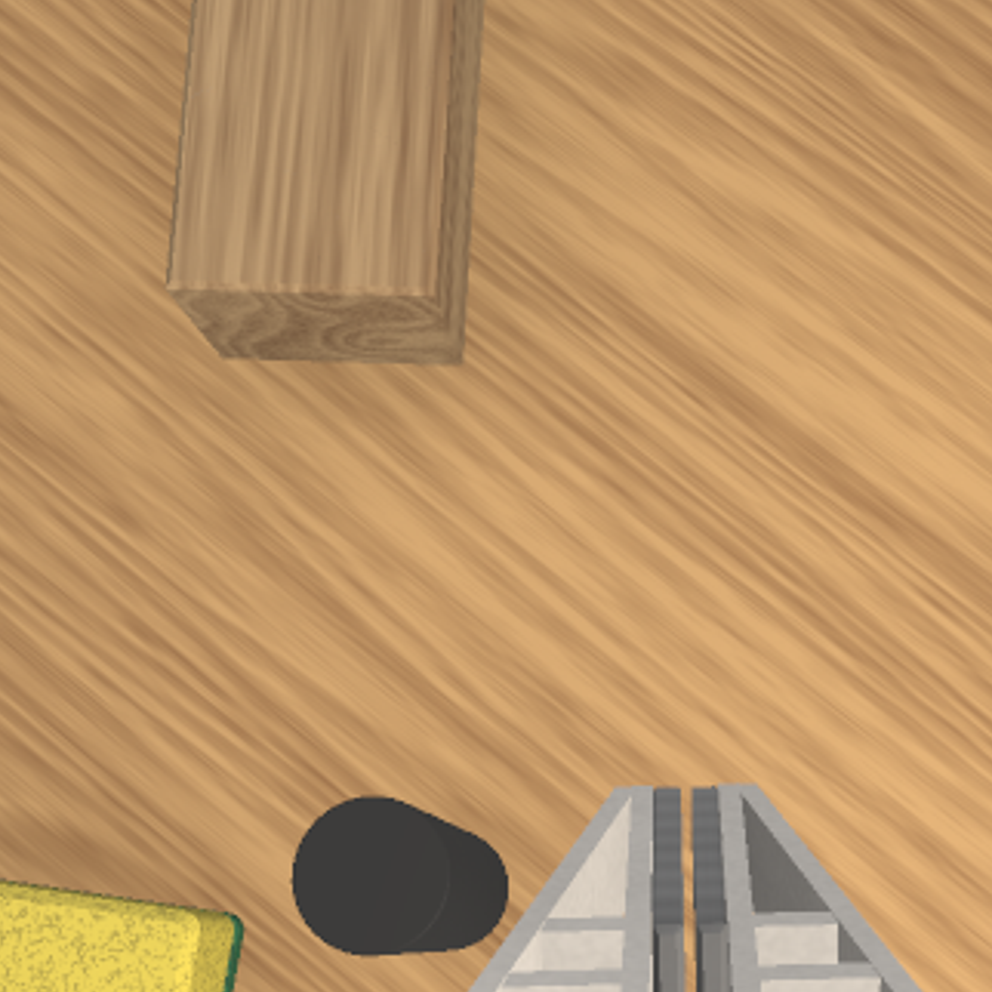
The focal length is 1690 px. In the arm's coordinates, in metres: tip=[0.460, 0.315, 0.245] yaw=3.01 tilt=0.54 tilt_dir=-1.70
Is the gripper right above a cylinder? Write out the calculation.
Cylinder: at (395, 879)
Where the gripper would land: (689, 887)
Offset right in the image ~ -0.040 m
Offset up in the image ~ 0.001 m
Image right, in the arm's axes = (cos(yaw), sin(yaw)) = (cos(3.01), sin(3.01)) = (-0.991, 0.131)
Image up, in the arm's axes = (-sin(yaw), cos(yaw)) = (-0.131, -0.991)
Move = offset right * image right + offset up * image up = -0.040 * (-0.991, 0.131) + 0.001 * (-0.131, -0.991) = (0.040, -0.006) m
New position = tip + move = (0.460, 0.315) + (0.040, -0.006) = (0.500, 0.309) m
Distance to move = sqrt(0.040**2 + (-0.006)**2) = 0.040 m
Lined up (within 0.02 m)? 0.040 >= 0.02, so no
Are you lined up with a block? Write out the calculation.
Block: at (331, 121)
Where the gripper would land: (689, 887)
Offset right in the image ~ -0.059 m
Offset up in the image ~ 0.132 m
Image right, in the arm's axes = (cos(yaw), sin(yaw)) = (cos(3.01), sin(3.01)) = (-0.991, 0.131)
Image up, in the arm's axes = (-sin(yaw), cos(yaw)) = (-0.131, -0.991)
Move = offset right * image right + offset up * image up = -0.059 * (-0.991, 0.131) + 0.132 * (-0.131, -0.991) = (0.041, -0.139) m
New position = tip + move = (0.460, 0.315) + (0.041, -0.139) = (0.501, 0.176) m
Distance to move = sqrt(0.041**2 + (-0.139)**2) = 0.145 m
Lined up (within 0.02 m)? 0.145 >= 0.02, so no
